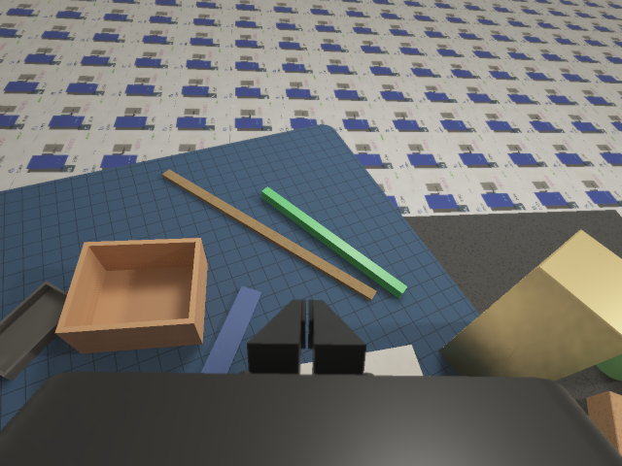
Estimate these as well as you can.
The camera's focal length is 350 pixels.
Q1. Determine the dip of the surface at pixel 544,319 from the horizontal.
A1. approximately 90 deg

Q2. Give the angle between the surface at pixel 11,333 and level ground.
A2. approximately 1 deg

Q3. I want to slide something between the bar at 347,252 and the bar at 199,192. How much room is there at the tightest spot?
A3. approximately 1.0cm

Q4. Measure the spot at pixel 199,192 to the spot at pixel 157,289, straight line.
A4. approximately 11.3cm

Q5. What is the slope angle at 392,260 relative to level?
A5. approximately 0 deg

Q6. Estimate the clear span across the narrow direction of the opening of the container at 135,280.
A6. approximately 6.5cm

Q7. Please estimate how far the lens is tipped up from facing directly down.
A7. approximately 37 deg

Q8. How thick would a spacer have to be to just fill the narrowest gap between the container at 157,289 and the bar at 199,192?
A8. approximately 5.4cm

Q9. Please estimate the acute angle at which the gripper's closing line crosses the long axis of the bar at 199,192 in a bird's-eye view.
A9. approximately 32 deg

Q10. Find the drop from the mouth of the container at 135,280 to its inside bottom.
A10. approximately 3.8cm

